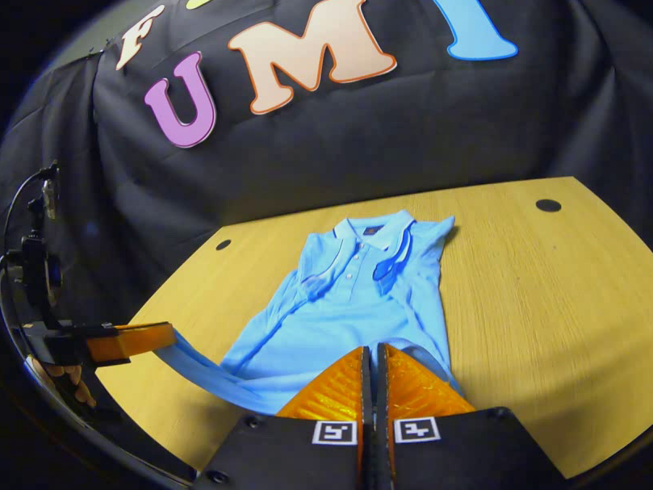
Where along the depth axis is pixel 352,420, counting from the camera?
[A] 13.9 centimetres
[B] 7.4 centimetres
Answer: [B]
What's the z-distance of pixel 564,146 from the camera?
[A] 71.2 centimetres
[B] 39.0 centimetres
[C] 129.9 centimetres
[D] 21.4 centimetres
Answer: [B]
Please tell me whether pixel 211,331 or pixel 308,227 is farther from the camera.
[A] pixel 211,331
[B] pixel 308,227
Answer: [B]
